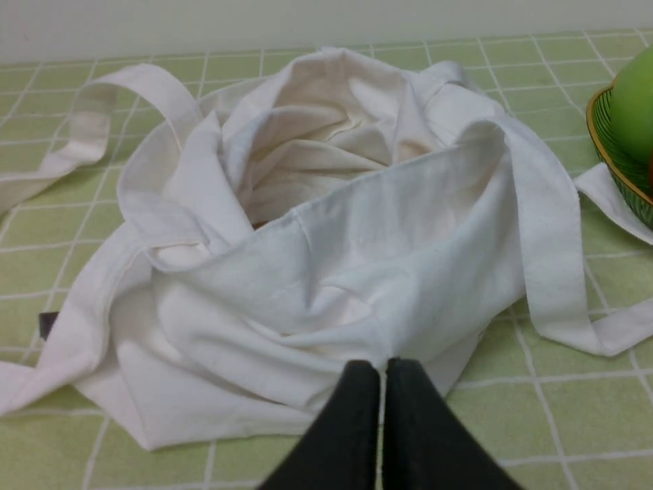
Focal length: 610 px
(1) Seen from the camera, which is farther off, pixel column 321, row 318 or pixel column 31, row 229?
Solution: Pixel column 31, row 229
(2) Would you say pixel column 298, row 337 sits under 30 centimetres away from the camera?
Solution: Yes
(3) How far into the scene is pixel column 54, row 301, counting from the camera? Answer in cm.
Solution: 33.7 centimetres
